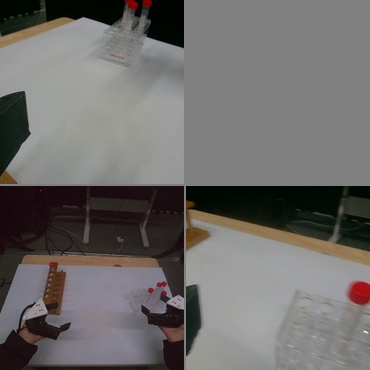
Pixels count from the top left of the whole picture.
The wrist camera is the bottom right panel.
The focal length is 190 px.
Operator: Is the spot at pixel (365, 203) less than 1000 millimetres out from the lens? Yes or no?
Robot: No.
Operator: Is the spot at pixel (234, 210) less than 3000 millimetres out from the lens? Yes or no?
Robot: Yes.
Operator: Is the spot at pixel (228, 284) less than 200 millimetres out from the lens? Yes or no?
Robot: No.
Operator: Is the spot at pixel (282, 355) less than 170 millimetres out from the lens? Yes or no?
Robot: No.
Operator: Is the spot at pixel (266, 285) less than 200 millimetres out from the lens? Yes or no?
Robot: No.
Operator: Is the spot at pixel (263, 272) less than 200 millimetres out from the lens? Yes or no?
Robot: No.
